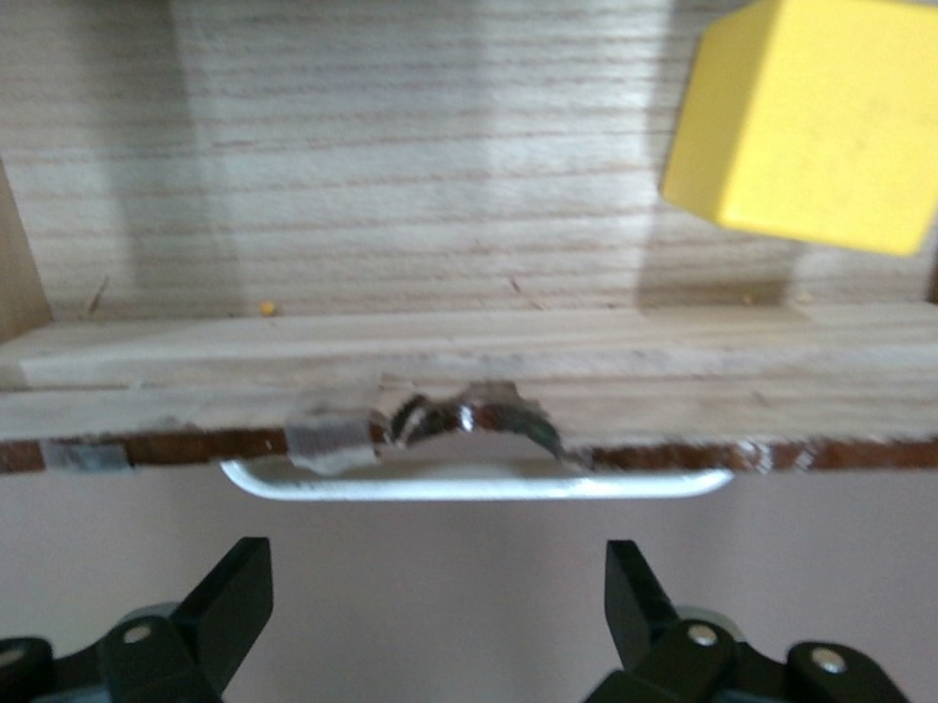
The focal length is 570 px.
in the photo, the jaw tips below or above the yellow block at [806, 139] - Below.
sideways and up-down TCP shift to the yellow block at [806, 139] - Right: 3.2 in, then up: 4.4 in.
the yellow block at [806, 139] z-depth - 4.8 in.
